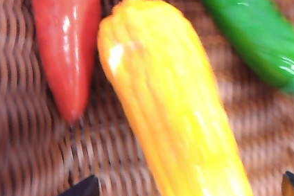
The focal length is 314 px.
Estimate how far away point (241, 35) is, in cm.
17.7
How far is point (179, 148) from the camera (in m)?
0.139
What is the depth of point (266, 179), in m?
0.193
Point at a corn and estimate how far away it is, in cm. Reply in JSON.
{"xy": [180, 148], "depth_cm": 13.9}
